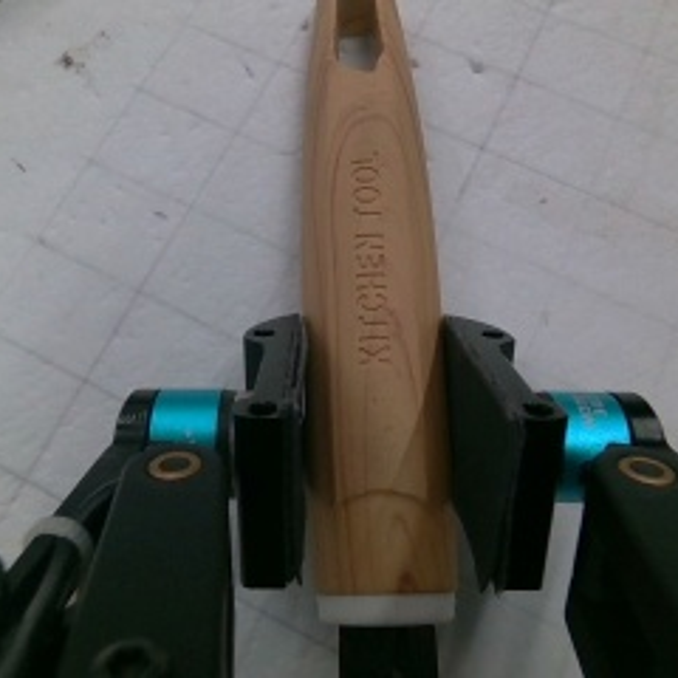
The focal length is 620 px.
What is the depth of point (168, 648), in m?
0.045
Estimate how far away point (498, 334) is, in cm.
9.2
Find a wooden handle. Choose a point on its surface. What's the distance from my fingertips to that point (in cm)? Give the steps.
Where the fingertips would meet: pixel (366, 378), depth: about 11.4 cm
Wooden handle: pixel (368, 266), depth: about 9.1 cm
Ahead = object depth - fingertip depth = 9.1 - 11.4 = -2.3 cm
Right of the fingertips: about -0.2 cm
Down from the fingertips: about -1.8 cm
Total distance = sqrt(ahead^2 + right^2 + down^2) = sqrt((-2.3)^2 + (-0.2)^2 + (-1.8)^2) = 2.9 cm
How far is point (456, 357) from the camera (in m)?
0.087
